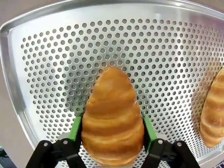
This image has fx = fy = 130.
<question>Guess how far the croissant at pixel (114, 119) is from the lens. (Unit: centimetres) Just the number.</question>
<answer>10.2</answer>
<question>Calculate the distance from point (94, 19) to the croissant at pixel (114, 119). (Unit: centimetres) Just the number.</question>
<answer>9.7</answer>
<question>Give me the range from the camera to point (95, 159). (Unit: centimetres) Just the number.</question>
<answer>11.1</answer>
<question>Give the depth of point (150, 36) relative to the camera. (Unit: centimetres) Just the number.</question>
<answer>12.2</answer>
<question>Depth-wise, how much farther is point (94, 60) than point (154, 147) in centimetres? Just the number.</question>
<answer>3.8</answer>
